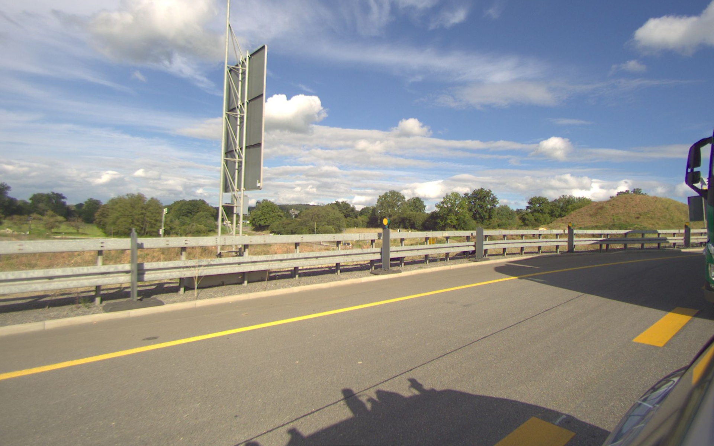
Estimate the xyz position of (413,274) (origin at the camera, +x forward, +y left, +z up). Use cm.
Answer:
(1029, -171, -149)

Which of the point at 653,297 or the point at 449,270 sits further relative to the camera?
the point at 449,270

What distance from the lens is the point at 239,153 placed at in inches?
341

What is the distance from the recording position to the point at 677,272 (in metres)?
10.9

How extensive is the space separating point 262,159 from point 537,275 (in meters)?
7.89

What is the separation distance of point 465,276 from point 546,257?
7.43 m

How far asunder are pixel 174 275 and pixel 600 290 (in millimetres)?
8708

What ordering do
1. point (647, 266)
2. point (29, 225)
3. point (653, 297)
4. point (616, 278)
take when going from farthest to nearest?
point (29, 225) > point (647, 266) > point (616, 278) > point (653, 297)

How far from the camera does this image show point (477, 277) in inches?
384

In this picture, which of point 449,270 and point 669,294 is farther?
point 449,270

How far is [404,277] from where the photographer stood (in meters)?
9.90

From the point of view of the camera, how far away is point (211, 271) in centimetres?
711

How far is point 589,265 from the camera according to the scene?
499 inches

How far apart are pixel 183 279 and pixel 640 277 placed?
11480 mm

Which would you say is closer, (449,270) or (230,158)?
(230,158)

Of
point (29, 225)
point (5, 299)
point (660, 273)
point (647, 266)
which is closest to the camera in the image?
point (5, 299)

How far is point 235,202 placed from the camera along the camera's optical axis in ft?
28.2

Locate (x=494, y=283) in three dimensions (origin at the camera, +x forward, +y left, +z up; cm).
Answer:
(890, -342, -150)

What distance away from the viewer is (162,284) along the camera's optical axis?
7.88 meters

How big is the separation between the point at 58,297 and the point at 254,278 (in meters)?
3.47

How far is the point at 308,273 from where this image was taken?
31.8 feet

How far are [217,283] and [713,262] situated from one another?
8710mm

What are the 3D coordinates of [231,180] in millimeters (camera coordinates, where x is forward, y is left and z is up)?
(9026, 2945, 915)
